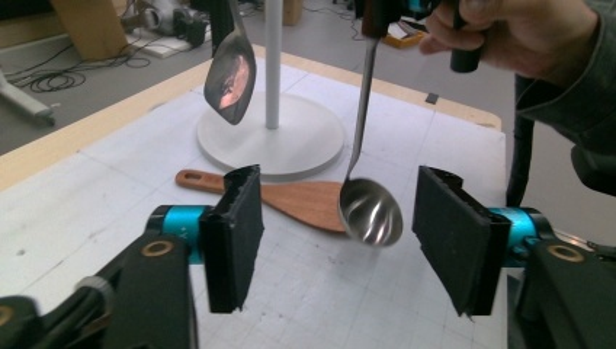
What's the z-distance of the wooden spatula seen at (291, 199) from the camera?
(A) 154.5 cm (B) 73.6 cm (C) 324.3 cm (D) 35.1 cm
(D)
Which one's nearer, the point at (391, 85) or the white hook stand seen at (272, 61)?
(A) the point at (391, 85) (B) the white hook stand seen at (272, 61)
(B)
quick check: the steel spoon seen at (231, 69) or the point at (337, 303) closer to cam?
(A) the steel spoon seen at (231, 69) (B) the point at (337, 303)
(B)
